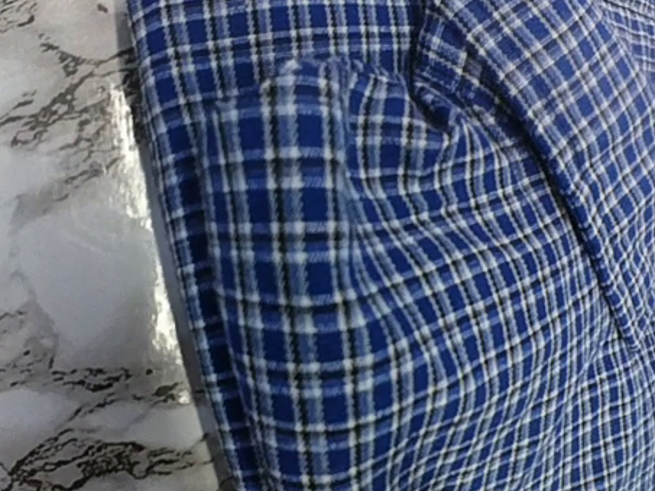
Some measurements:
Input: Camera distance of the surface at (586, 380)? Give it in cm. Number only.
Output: 10.5
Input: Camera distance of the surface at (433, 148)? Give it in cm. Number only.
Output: 8.1
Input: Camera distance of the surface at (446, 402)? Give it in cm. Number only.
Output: 7.3
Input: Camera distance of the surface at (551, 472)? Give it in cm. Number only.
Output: 10.0
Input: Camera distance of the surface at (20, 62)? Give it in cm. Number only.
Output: 8.0
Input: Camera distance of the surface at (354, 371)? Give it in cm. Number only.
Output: 6.2
